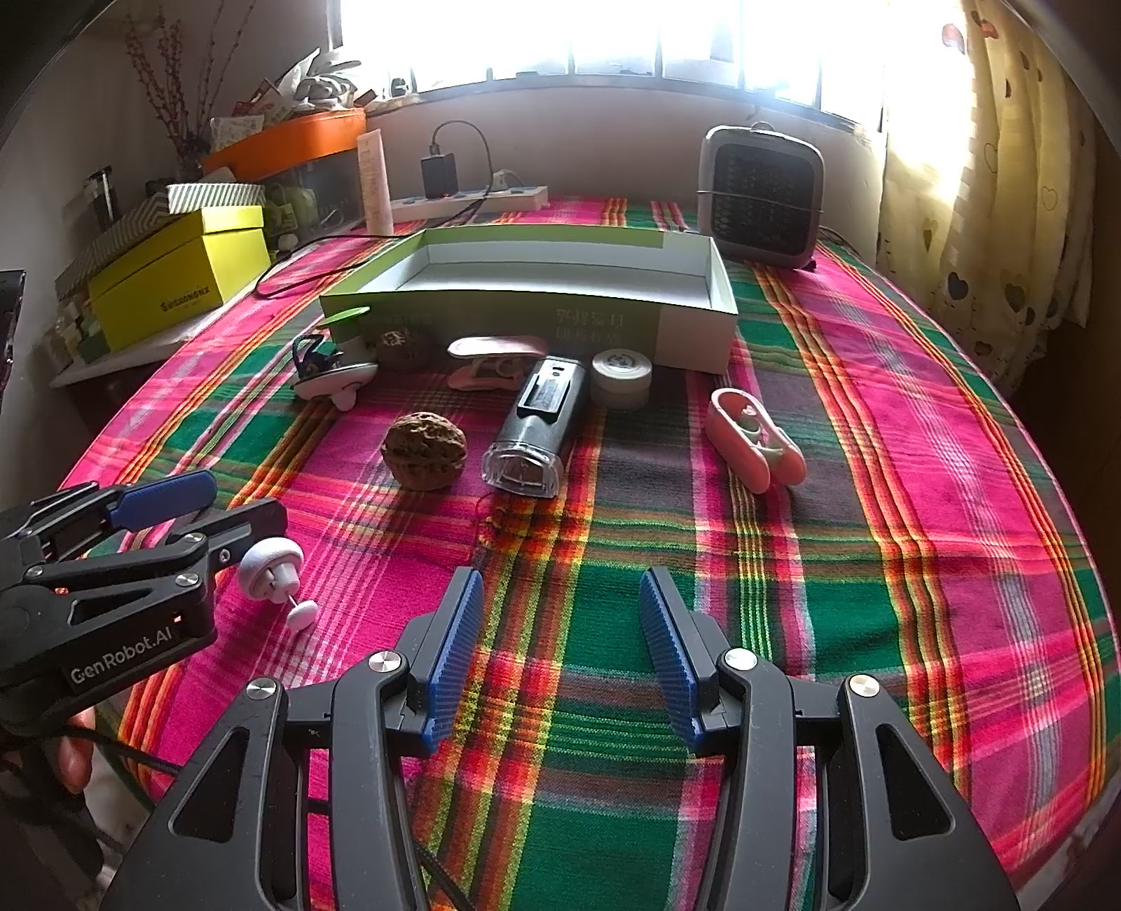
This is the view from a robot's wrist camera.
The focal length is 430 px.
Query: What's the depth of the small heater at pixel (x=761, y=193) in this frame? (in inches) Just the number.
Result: 11.6
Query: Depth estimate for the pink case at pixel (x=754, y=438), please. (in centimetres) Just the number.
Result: 15.5
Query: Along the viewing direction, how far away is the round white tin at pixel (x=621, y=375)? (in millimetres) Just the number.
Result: 177
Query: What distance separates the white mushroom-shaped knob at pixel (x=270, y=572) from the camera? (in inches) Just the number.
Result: 4.4
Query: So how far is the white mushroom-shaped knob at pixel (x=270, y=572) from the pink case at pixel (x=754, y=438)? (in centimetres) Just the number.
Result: 17.9
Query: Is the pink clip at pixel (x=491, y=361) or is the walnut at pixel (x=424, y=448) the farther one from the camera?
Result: pink clip
